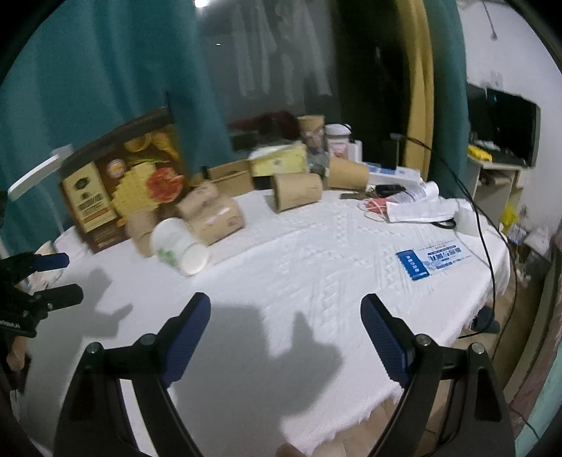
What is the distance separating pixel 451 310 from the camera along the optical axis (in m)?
0.182

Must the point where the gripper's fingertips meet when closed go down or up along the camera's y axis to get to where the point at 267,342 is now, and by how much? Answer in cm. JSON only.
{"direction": "down", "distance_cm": 7.6}

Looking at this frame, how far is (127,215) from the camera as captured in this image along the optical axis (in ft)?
1.355

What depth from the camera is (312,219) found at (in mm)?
375

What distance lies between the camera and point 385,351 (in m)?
0.077

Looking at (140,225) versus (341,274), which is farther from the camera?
(140,225)

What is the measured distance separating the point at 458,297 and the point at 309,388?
20.3cm

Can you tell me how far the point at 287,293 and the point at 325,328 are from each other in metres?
0.067

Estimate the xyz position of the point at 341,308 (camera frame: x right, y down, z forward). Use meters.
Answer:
(0.064, 0.082, 0.225)

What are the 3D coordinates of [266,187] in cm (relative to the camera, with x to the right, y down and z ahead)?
(-4.4, -11.5, 51.2)

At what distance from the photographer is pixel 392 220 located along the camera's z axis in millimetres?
324

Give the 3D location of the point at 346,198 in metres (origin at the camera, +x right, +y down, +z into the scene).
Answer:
(0.124, -0.072, 0.416)

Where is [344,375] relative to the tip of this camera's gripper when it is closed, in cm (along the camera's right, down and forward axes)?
(5.4, 9.3, 3.4)

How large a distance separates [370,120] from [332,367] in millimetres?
1081

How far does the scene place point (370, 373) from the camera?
158mm

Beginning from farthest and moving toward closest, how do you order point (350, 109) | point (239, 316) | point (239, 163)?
point (350, 109), point (239, 163), point (239, 316)

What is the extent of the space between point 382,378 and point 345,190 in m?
0.375

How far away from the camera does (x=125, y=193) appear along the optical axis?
0.387 m

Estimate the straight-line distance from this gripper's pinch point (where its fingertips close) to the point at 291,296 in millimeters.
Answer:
128

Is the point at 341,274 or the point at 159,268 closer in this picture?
the point at 341,274

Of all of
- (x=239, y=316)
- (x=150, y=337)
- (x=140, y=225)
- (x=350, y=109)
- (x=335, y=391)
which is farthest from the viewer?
(x=350, y=109)

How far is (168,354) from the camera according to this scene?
0.063 metres

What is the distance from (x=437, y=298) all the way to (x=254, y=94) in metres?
1.093

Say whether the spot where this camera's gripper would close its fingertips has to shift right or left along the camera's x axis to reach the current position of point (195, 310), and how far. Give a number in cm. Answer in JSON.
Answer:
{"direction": "left", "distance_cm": 4.4}

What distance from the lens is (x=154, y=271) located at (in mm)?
325

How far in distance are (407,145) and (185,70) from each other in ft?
2.639

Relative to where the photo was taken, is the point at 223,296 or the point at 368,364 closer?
the point at 368,364
